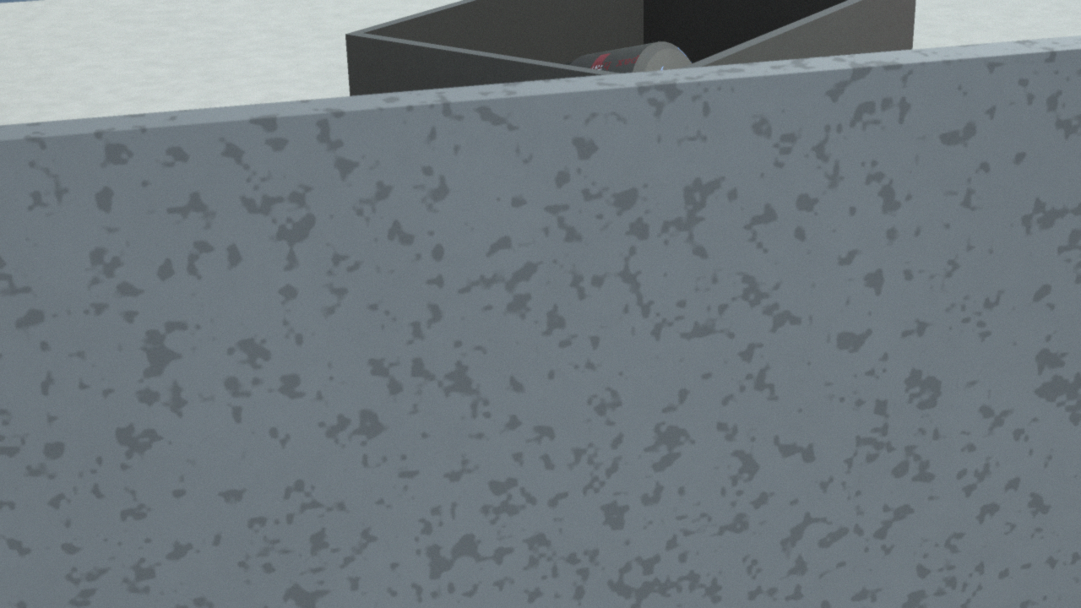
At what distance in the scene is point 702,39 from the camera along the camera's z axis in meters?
1.341

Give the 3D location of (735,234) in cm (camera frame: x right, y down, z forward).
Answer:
(7.6, -2.7, 60.4)

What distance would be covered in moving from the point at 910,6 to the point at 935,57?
64.6 centimetres

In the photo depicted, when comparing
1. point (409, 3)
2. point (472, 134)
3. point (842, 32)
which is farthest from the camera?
point (409, 3)

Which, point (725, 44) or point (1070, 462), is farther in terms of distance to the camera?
point (725, 44)

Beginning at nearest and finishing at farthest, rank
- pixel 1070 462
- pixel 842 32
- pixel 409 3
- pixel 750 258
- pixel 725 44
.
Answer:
pixel 750 258 < pixel 1070 462 < pixel 842 32 < pixel 725 44 < pixel 409 3

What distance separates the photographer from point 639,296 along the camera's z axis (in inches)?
23.81

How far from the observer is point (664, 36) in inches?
53.67

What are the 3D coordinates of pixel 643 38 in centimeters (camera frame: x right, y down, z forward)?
(9.2, -23.8, 137.7)

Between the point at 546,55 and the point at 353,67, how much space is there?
0.229 m

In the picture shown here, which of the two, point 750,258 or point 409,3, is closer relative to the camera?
point 750,258

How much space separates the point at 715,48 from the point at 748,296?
756 millimetres

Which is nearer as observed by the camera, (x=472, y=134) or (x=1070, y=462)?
(x=472, y=134)

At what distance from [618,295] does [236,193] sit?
0.153 metres

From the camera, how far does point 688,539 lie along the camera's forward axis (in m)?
0.653

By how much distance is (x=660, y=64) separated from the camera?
1.156 metres

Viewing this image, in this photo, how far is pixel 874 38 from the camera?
117.3 cm

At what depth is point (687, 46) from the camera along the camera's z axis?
1.352 m

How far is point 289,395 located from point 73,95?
12.416 feet

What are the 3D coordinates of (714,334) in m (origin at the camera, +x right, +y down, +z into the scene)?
(0.070, 0.012, 0.619)

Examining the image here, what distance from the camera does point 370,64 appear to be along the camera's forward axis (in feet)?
3.523

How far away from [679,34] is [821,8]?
0.141 metres

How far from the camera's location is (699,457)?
2.097 ft
